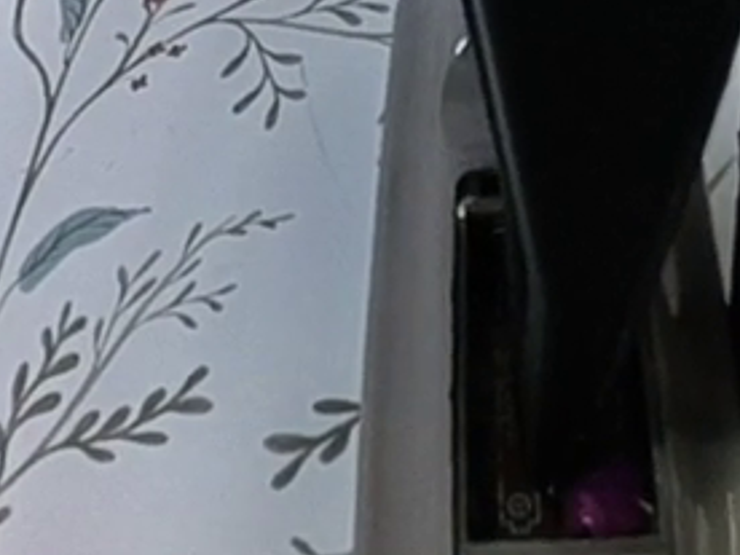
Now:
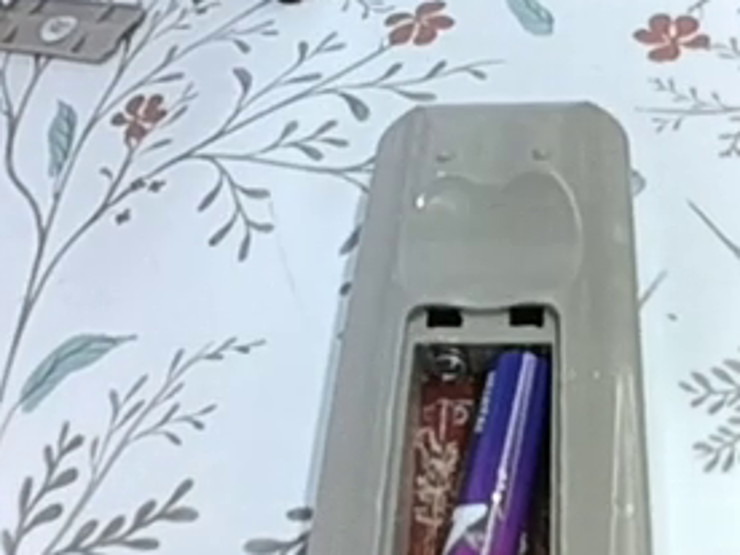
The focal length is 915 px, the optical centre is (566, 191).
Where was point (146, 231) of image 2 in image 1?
[163, 98]
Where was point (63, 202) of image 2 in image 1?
[73, 68]
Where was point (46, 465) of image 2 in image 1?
[45, 350]
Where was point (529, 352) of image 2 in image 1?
hidden
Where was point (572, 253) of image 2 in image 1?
hidden
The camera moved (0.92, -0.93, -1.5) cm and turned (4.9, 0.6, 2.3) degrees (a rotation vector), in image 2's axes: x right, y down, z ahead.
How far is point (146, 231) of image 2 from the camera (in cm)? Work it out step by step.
Match in image 1: (163, 98)
Lens distortion: too large to triangulate
Depth ≈ 18.1 cm
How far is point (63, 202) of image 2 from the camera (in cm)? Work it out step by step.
Match in image 1: (73, 68)
Lens distortion: too large to triangulate
Depth ≈ 18.8 cm
